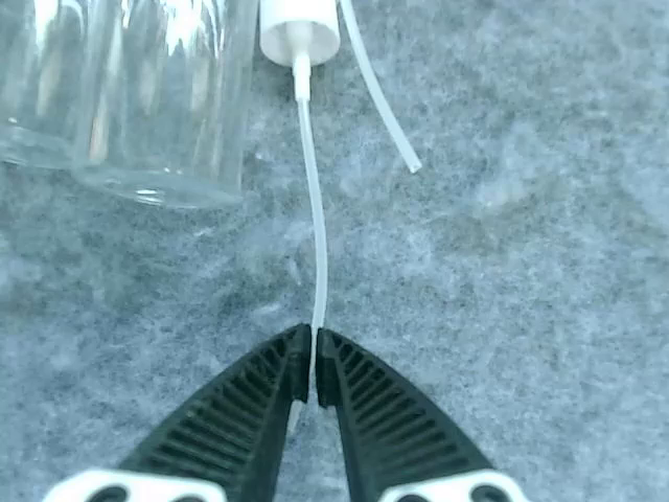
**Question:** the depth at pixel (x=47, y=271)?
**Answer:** about 143 millimeters

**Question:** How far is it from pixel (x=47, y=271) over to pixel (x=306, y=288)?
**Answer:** about 79 millimeters

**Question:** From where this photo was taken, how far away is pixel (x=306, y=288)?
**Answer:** about 137 millimeters

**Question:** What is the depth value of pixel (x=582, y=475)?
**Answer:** about 125 millimeters

